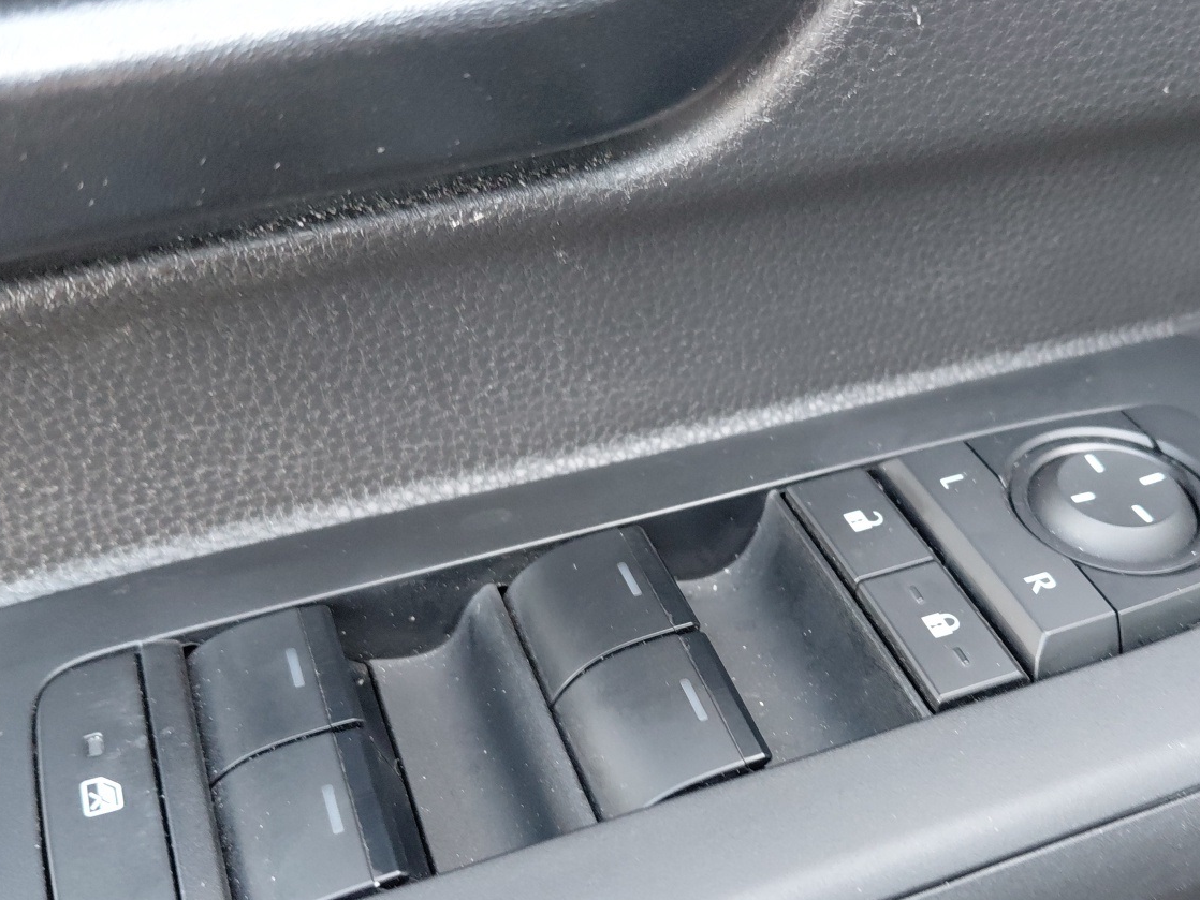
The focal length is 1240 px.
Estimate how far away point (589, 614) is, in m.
0.184
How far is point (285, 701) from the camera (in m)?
0.169
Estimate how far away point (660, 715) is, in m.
0.167
